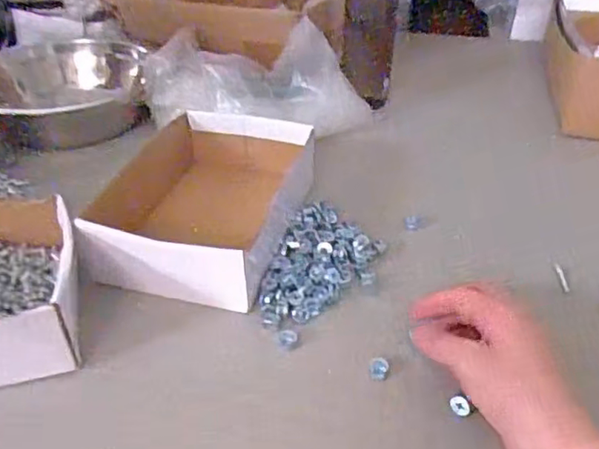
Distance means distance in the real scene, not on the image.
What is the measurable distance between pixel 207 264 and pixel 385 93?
40.8 centimetres

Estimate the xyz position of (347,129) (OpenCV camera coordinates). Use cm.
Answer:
(5.7, -11.4, 70.1)

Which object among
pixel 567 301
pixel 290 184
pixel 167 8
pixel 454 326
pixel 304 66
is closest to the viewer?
pixel 454 326

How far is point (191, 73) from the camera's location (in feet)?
2.26

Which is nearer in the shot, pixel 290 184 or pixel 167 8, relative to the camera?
pixel 290 184

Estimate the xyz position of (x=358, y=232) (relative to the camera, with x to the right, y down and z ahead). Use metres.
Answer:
(0.056, 0.007, 0.555)

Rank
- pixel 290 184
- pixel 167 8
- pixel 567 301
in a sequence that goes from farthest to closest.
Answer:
1. pixel 167 8
2. pixel 290 184
3. pixel 567 301

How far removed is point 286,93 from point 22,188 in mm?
323

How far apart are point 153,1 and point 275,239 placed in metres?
0.49

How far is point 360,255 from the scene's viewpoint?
52.9 centimetres

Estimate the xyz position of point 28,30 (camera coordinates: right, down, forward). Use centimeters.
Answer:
(-43.8, -31.3, 94.3)

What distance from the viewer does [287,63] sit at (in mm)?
733

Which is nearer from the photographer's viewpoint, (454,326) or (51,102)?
(454,326)

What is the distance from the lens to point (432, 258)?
534 mm

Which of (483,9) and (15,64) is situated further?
(483,9)

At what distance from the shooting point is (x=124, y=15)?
90.6 centimetres

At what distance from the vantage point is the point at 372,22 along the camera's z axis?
0.74 m

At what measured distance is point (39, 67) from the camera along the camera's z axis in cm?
78.2

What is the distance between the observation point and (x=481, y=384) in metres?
0.37

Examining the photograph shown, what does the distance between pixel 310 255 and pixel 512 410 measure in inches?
8.75

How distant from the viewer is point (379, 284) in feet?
1.68

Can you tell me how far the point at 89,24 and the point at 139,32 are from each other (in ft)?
0.27

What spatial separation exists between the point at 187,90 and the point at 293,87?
129mm
